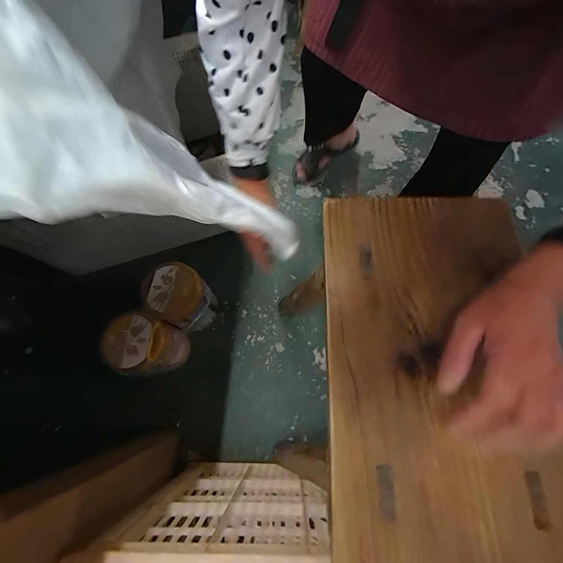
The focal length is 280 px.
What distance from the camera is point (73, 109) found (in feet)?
0.489

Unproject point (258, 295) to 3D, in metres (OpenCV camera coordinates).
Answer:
(-0.066, 0.041, 0.815)

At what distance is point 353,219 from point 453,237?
11.9 cm

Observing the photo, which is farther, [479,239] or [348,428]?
[479,239]

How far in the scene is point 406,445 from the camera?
258 mm

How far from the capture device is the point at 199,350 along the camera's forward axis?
76.8 cm

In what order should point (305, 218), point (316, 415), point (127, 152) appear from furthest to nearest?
point (305, 218)
point (316, 415)
point (127, 152)

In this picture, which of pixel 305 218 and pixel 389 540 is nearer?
pixel 389 540

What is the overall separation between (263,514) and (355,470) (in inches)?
10.49

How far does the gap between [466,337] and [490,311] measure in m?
0.027

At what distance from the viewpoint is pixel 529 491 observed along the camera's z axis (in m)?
0.245

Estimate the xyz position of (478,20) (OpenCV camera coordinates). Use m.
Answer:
(0.252, -0.335, 0.363)

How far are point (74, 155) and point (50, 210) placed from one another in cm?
3.3

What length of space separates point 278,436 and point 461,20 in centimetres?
82.6

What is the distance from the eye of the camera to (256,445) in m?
0.683

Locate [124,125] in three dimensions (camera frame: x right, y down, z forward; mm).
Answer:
(-92, -91, 166)

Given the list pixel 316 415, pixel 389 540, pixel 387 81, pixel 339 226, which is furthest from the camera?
pixel 316 415

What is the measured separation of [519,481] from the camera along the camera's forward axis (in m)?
0.248

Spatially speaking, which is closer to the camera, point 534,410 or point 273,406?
point 534,410

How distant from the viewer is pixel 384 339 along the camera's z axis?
0.947ft

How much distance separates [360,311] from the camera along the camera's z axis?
0.301 m

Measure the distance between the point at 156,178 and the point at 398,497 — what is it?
0.317 m

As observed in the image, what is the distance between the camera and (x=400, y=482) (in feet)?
0.816
